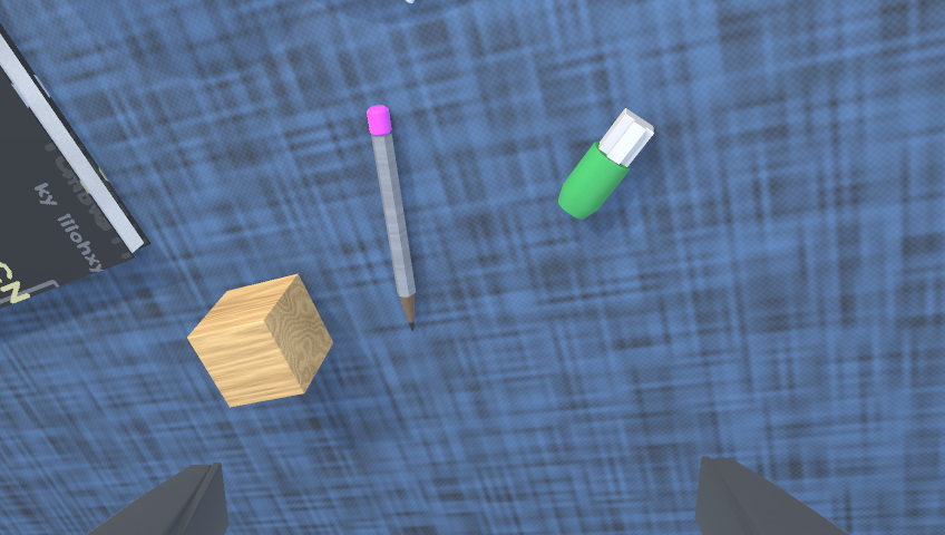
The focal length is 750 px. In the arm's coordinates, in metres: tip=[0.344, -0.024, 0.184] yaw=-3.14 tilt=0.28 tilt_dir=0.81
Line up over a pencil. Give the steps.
Pencil: at (392, 206)
Where the gripper would land: (553, 124)
Gap right in the image ≈ -0.057 m
Gap up in the image ≈ -0.033 m
Image right, in the arm's axes = (cos(yaw), sin(yaw)) = (cos(-3.14), sin(-3.14)) = (-1.000, -0.002)
Image up, in the arm's axes = (-sin(yaw), cos(yaw)) = (0.002, -1.000)
Move = gap right * image right + gap up * image up = -0.057 * (-1.000, -0.002) + (-0.033) * (0.002, -1.000) = (0.057, 0.033) m
Target = tip + move = (0.344, -0.024) + (0.057, 0.033) = (0.401, 0.009) m
Length of the move = sqrt(0.057^2 + 0.033^2) = 0.066 m
Lined up to begin with (within 0.02 m)? 0.066 >= 0.02, so no
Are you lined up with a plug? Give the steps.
Plug: at (604, 165)
Where the gripper would land: (553, 124)
Gap right in the image ≈ 0.019 m
Gap up in the image ≈ -0.009 m
Image right, in the arm's axes = (cos(yaw), sin(yaw)) = (cos(-3.14), sin(-3.14)) = (-1.000, -0.002)
Image up, in the arm's axes = (-sin(yaw), cos(yaw)) = (0.002, -1.000)
Move = gap right * image right + gap up * image up = 0.019 * (-1.000, -0.002) + (-0.009) * (0.002, -1.000) = (-0.019, 0.009) m
Target = tip + move = (0.344, -0.024) + (-0.019, 0.009) = (0.325, -0.015) m
Length of the move = sqrt((-0.019)^2 + 0.009^2) = 0.021 m
Lined up (within 0.02 m)? 0.021 >= 0.02, so no
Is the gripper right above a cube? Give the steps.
Cube: at (262, 341)
Where the gripper would land: (553, 124)
Gap right in the image ≈ -0.103 m
Gap up in the image ≈ -0.081 m
Image right, in the arm's axes = (cos(yaw), sin(yaw)) = (cos(-3.14), sin(-3.14)) = (-1.000, -0.002)
Image up, in the arm's axes = (-sin(yaw), cos(yaw)) = (0.002, -1.000)
Move = gap right * image right + gap up * image up = -0.103 * (-1.000, -0.002) + (-0.081) * (0.002, -1.000) = (0.103, 0.081) m
Target = tip + move = (0.344, -0.024) + (0.103, 0.081) = (0.447, 0.057) m
Length of the move = sqrt(0.103^2 + 0.081^2) = 0.131 m
Lined up (within 0.02 m)? 0.131 >= 0.02, so no
